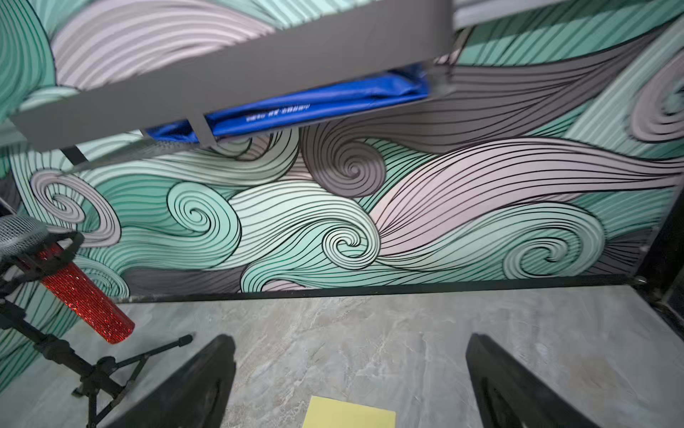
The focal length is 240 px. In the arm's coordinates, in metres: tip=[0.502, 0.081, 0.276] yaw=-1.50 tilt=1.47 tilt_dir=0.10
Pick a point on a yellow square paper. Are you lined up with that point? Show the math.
Yellow square paper: at (328, 413)
Spot straight below the gripper: below the picture
Offset right in the picture ≈ -0.091 m
Offset up in the picture ≈ 0.081 m
Picture right, in the arm's axes = (cos(yaw), sin(yaw)) = (cos(-1.50), sin(-1.50)) = (0.071, -0.997)
Picture up, in the arm's axes = (-sin(yaw), cos(yaw)) = (0.997, 0.071)
Move = offset right · picture right + offset up · picture up = -0.091 · (0.071, -0.997) + 0.081 · (0.997, 0.071) = (0.074, 0.096) m
Target = tip + move = (0.502, 0.081) + (0.074, 0.096) = (0.576, 0.177) m
Distance to move = √(0.074² + 0.096²) = 0.121 m
Lined up (within 0.02 m)? 0.121 ≥ 0.02, so no
